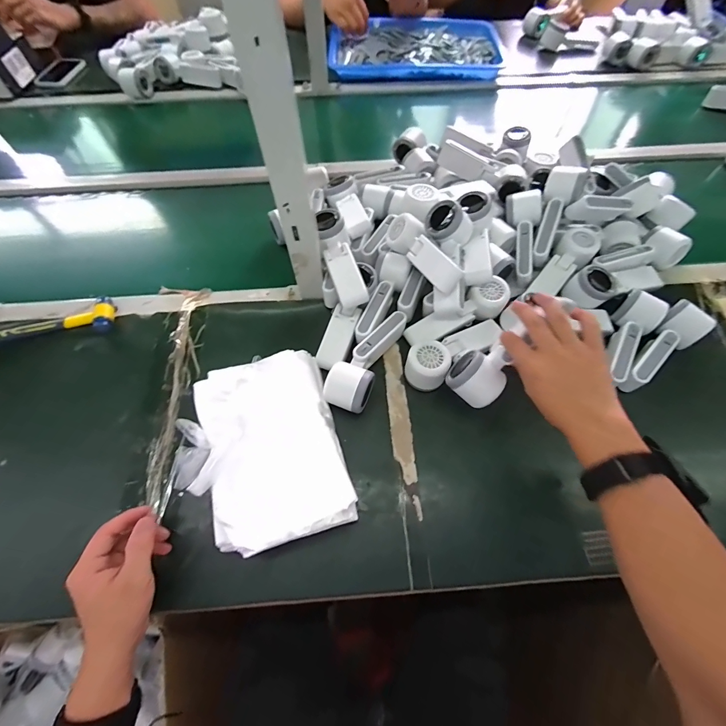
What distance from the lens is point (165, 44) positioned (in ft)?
3.031

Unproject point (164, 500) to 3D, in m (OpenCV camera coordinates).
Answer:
(-0.242, 0.168, 0.433)

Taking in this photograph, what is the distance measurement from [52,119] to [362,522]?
4.372 feet

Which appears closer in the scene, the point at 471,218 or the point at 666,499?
the point at 666,499

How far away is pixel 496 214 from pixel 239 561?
2.091 feet

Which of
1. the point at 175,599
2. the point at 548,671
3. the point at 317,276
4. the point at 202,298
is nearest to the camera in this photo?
the point at 175,599

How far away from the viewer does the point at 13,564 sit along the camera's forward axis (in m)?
0.599

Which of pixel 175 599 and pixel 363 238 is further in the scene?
pixel 363 238

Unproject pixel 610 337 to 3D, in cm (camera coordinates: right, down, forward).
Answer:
(37.8, -3.9, 53.4)

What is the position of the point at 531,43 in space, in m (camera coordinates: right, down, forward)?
(0.512, -0.967, 1.059)

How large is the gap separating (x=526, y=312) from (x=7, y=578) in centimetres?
90.2

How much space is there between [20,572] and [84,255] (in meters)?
1.120

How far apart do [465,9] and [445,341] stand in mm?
1374

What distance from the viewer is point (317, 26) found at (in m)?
0.816

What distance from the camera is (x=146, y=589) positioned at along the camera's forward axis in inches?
13.53

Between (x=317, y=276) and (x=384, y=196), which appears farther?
(x=384, y=196)

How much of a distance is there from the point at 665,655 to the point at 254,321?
22.54 inches

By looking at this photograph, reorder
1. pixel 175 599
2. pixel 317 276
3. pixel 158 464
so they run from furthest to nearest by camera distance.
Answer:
pixel 317 276 → pixel 158 464 → pixel 175 599

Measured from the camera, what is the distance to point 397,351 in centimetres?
53.0

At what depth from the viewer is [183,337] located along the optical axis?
1.779 feet

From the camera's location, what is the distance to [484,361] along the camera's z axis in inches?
16.82

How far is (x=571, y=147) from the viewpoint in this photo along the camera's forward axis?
0.615m

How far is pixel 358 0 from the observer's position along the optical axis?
0.950 meters
